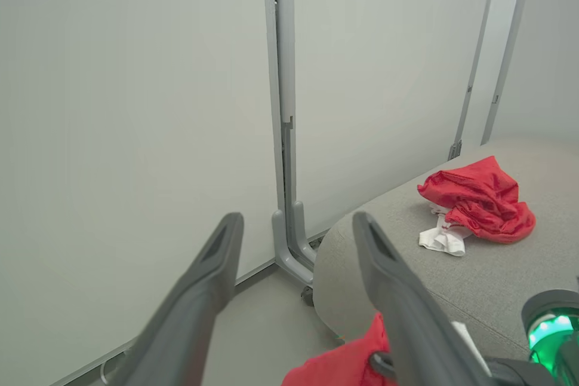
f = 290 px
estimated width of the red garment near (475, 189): 15.5 cm.
